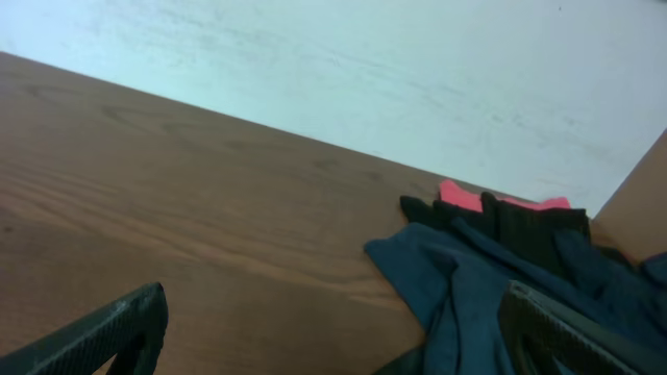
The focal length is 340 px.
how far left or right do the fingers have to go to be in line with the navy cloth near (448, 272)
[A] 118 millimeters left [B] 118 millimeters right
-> [B] 118 millimeters right
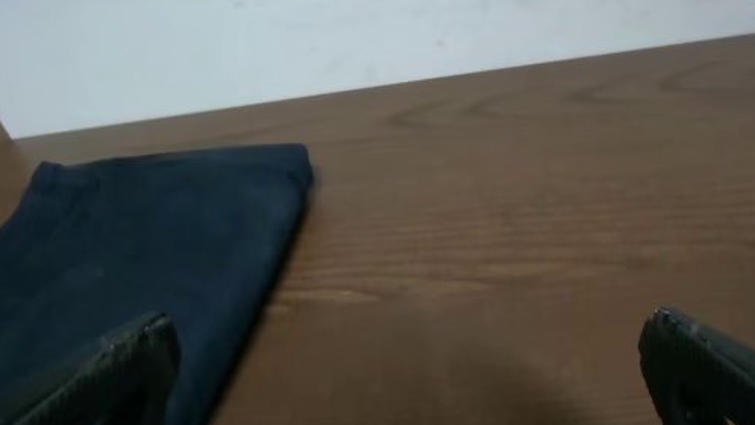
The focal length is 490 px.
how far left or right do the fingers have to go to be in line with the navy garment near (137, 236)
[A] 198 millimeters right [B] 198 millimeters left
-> [B] 198 millimeters left
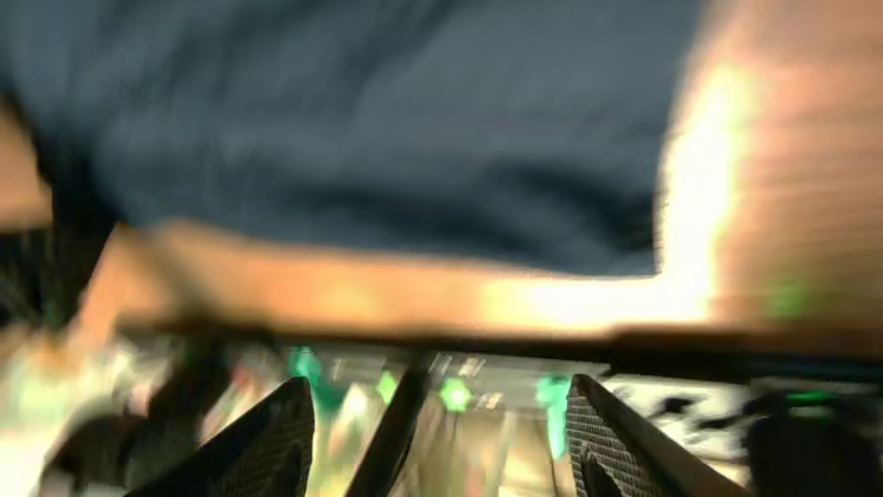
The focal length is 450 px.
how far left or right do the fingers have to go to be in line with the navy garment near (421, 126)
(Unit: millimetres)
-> 9 millimeters left
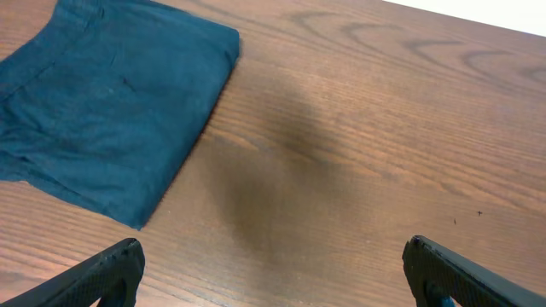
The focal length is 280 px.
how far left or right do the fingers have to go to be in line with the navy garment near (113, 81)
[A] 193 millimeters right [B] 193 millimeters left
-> [B] 193 millimeters left
